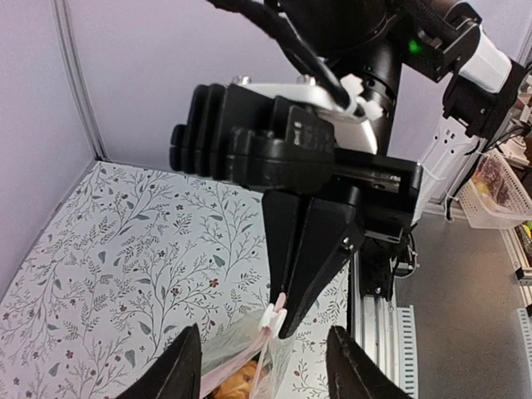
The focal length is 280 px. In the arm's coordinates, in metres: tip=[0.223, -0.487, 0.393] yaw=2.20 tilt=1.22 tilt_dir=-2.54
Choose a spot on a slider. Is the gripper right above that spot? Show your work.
Slider: pixel (273, 317)
Spot straight below the gripper: (256, 365)
Gap right in the picture: about 0.007 m
Gap up in the picture: about 0.020 m
Picture right, in the arm's axes = (cos(yaw), sin(yaw)) = (cos(2.20), sin(2.20)) = (-0.589, 0.808)
Picture up, in the arm's axes = (-sin(yaw), cos(yaw)) = (-0.808, -0.589)
Move = gap right * picture right + gap up * picture up = 0.007 * (-0.589, 0.808) + 0.020 * (-0.808, -0.589) = (-0.020, -0.006) m
Target = tip + move = (0.223, -0.487) + (-0.020, -0.006) = (0.203, -0.493) m
Distance to move = sqrt((-0.020)^2 + (-0.006)^2) = 0.021 m
Lined up (within 0.02 m)? 0.021 >= 0.02, so no
